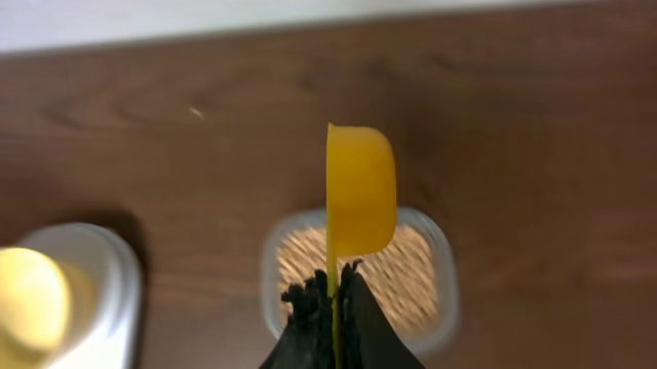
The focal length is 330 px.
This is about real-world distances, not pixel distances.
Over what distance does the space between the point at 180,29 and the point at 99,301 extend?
0.349m

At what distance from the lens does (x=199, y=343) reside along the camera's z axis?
13.32 inches

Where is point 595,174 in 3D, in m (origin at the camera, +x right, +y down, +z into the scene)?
(0.299, -0.009, 0.365)

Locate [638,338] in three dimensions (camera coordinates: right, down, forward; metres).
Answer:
(0.299, 0.149, 0.317)

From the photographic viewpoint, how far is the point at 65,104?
0.432 meters

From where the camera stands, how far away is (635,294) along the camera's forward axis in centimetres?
32.8

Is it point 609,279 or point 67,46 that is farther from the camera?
point 67,46

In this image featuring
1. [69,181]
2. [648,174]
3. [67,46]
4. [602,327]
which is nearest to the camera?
[602,327]

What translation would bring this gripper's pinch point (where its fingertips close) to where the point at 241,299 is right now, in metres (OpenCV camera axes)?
(-0.087, 0.088, 0.254)

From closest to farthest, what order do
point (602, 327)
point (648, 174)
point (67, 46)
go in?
point (602, 327), point (648, 174), point (67, 46)

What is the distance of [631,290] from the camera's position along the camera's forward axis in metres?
0.329

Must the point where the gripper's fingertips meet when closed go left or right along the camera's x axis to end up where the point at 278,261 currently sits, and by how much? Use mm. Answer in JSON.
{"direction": "left", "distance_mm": 41}

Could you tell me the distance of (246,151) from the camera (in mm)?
397

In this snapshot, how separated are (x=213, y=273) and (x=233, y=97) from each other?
21.4cm

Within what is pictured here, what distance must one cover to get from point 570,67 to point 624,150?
0.383 ft

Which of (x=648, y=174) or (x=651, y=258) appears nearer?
(x=651, y=258)

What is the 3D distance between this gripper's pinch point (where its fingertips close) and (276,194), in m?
0.291

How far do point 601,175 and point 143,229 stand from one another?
0.516 metres

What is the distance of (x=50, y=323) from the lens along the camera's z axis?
1.029ft

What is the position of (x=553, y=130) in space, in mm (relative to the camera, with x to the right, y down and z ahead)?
(265, -60, 383)

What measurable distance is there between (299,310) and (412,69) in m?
0.397

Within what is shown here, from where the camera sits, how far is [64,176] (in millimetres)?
402

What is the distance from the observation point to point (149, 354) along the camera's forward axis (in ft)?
1.110

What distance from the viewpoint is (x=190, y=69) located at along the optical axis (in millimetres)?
435

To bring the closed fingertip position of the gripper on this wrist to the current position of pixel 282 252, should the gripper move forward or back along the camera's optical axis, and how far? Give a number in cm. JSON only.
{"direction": "forward", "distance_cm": 20.5}

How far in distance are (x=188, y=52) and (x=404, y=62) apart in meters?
0.286

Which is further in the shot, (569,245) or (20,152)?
(20,152)
